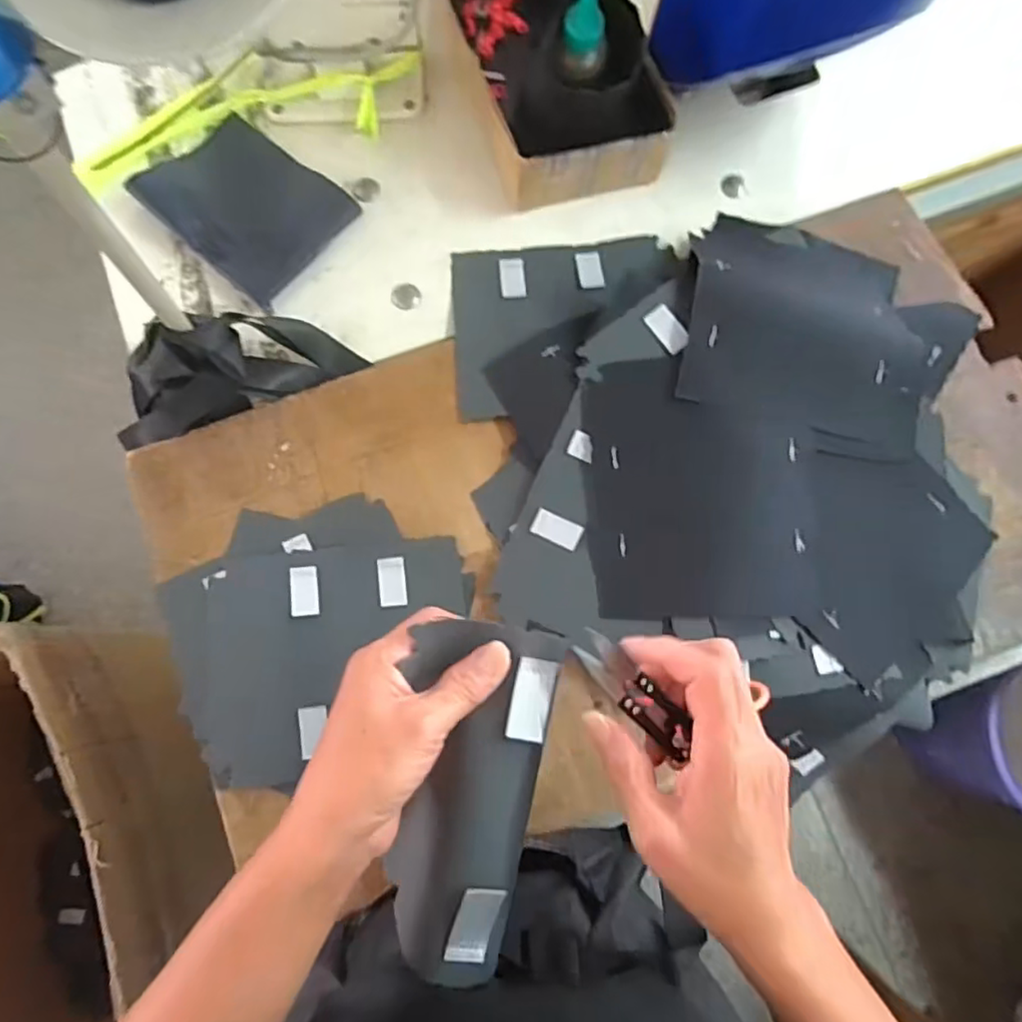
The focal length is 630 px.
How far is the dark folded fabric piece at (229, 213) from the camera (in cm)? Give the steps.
Edge pixels: (159, 162), (293, 282)
Actual size ≈ 16.1 cm
Size in pixels = √((293 − 159)² + (282 − 162)²) = 180 px
Distance from the camera = focal length × actual size / size in pixels = 630 × 16.1 / 180 = 56.4 cm
